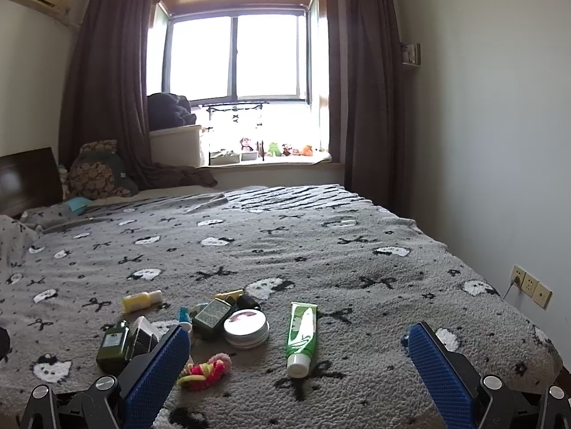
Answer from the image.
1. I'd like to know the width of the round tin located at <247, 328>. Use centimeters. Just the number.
6.7
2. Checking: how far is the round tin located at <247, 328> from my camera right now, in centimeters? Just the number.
36.9
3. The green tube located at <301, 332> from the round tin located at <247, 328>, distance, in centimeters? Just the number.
7.8
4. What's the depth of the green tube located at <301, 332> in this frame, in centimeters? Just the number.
37.6
